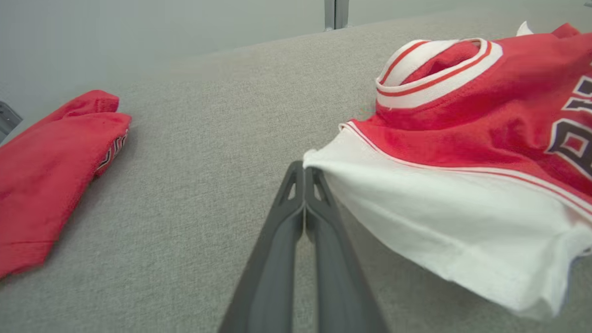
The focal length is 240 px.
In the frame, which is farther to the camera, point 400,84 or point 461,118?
point 400,84

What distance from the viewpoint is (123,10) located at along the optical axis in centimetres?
56.8

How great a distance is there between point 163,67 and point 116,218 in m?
0.254

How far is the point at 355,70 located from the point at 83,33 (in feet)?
2.363

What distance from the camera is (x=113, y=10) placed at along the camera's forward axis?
561mm

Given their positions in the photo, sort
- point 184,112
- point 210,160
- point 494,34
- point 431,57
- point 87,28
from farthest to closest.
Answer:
1. point 87,28
2. point 494,34
3. point 184,112
4. point 210,160
5. point 431,57

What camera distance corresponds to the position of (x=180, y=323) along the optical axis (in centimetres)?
13.8

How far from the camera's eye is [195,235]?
0.167 m

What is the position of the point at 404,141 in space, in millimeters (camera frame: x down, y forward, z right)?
(-18, 170, 77)

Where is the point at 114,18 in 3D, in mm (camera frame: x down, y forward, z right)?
(-374, 574, -456)

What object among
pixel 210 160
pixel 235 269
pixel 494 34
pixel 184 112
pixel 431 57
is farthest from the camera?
pixel 494 34

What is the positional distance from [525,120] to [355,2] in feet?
2.345

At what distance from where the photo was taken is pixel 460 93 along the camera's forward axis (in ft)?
0.521

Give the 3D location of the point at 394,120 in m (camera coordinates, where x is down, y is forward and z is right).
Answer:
(-0.036, 0.186, 0.076)

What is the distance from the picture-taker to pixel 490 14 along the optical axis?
1.268 feet

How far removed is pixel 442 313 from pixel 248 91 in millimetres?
255

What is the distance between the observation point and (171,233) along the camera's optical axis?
169 mm

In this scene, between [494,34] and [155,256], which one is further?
[494,34]

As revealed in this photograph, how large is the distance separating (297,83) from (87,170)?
0.689 ft

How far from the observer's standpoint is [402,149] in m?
0.169

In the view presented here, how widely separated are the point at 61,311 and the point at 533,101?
32.7 cm

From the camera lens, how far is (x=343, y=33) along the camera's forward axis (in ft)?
1.213

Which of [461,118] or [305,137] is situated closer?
[461,118]
